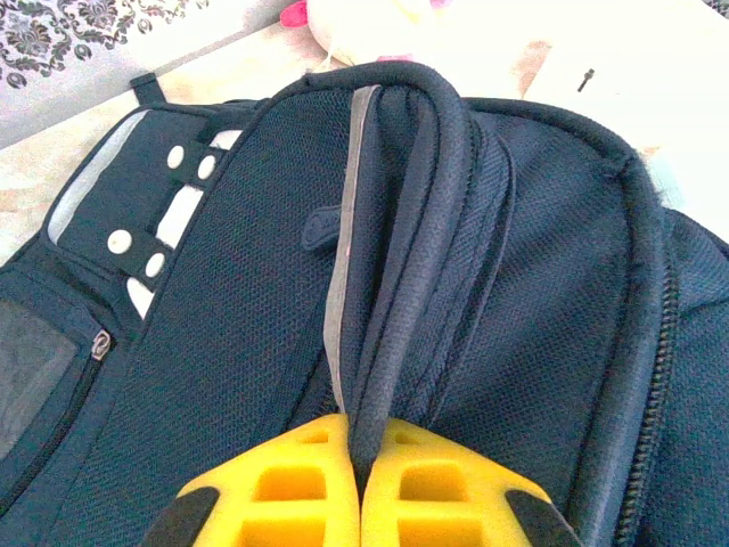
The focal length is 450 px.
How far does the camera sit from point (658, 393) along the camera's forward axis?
0.306 feet

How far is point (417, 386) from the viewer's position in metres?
0.095

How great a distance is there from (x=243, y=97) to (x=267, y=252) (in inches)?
14.28

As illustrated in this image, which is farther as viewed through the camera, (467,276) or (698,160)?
(698,160)

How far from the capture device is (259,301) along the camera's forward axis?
0.124 m

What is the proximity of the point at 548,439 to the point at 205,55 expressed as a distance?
0.488 m

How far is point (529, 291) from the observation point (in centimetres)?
10.6

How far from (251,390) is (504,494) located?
0.073 metres

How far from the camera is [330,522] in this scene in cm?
5.6

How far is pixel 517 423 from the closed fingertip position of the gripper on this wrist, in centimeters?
3.4

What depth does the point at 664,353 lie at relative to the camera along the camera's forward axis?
0.096 m

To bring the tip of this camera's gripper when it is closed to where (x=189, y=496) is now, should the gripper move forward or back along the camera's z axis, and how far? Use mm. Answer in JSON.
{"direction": "back", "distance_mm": 32}

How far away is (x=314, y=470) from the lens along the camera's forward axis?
0.071 metres

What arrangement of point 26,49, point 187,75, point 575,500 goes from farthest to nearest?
point 187,75
point 26,49
point 575,500

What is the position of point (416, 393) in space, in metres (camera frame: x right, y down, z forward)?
(0.013, 0.025, 0.095)

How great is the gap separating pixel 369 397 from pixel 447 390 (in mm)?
31

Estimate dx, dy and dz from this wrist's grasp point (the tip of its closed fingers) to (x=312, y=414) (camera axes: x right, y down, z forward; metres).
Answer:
(-0.011, -0.002, 0.013)

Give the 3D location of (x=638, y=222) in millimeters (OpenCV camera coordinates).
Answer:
(67, -13, 106)

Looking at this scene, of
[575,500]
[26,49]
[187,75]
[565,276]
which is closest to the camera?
[575,500]

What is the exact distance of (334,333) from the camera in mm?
95

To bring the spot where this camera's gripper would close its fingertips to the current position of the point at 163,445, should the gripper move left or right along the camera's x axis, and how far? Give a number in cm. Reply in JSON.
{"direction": "left", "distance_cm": 5.4}

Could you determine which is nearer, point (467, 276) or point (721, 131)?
point (467, 276)

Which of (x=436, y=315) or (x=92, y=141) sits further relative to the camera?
(x=92, y=141)

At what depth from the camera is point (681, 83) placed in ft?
1.511

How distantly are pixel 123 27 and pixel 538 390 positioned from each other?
468 millimetres

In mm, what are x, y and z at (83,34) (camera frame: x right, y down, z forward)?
(-239, -212, 387)

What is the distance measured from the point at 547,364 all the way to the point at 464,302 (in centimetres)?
2.3
